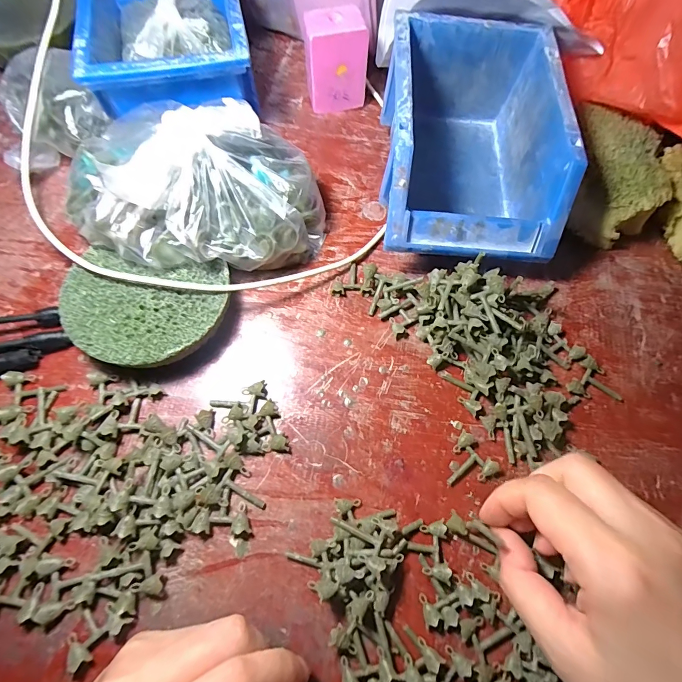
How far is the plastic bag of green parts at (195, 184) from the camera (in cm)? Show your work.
Edge pixels: (65, 203), (324, 208)
Physical size ≈ 18.4 cm
Size in the image = √((324 - 65)² + (208 - 203)²) = 259 px
Focal length ≈ 370 px
Depth = focal length · physical size / size in the image = 370 · 18.4 / 259 = 26.3 cm
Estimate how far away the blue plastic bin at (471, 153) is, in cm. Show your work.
Edge pixels: (486, 20), (487, 257)
Physical size ≈ 18.1 cm
Size in the image = √((487 - 486)² + (257 - 20)²) = 237 px
Depth = focal length · physical size / size in the image = 370 · 18.1 / 237 = 28.3 cm
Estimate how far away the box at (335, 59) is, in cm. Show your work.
Edge pixels: (334, 6), (340, 112)
Physical size ≈ 9.3 cm
Size in the image = √((340 - 334)² + (112 - 6)²) = 106 px
Depth = focal length · physical size / size in the image = 370 · 9.3 / 106 = 32.5 cm
